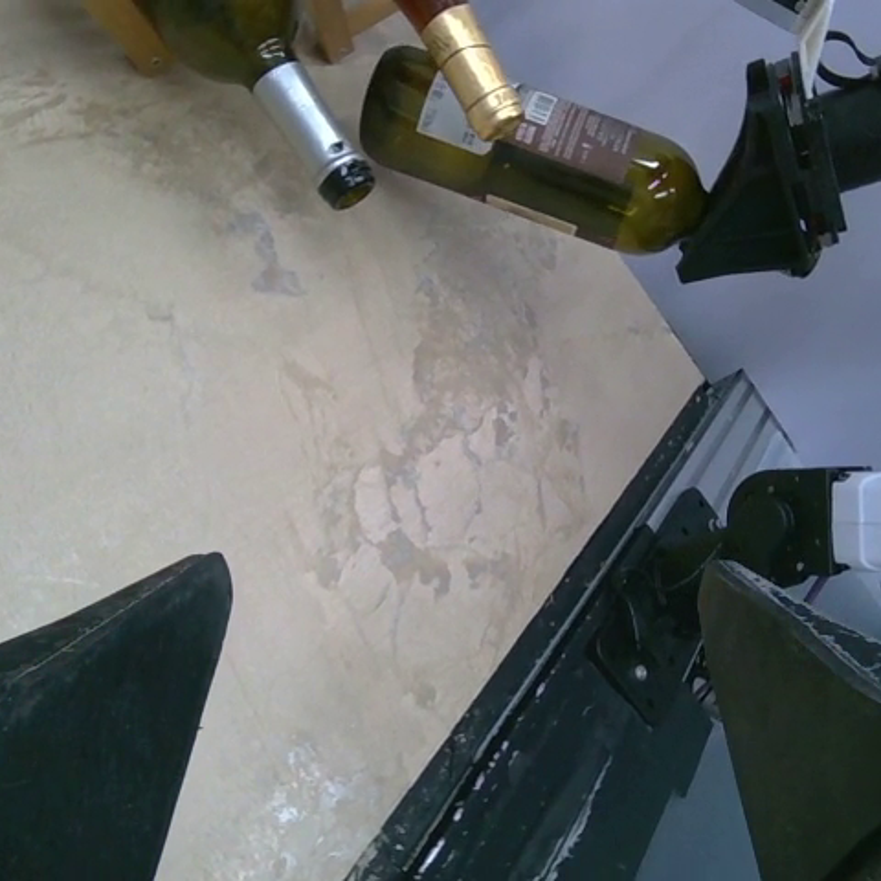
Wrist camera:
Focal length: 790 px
Question: gripper close to the black cap at <347, 182>: should it move right or left to line up?
Answer: left

Question: Looking at this image, which object is farther from the gripper's fingertips: the brown label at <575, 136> or the wine bottle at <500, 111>?
Answer: brown label

Question: do the fingertips overshoot the black cap at <347, 182> when the gripper goes 67 cm forward?
Answer: Yes

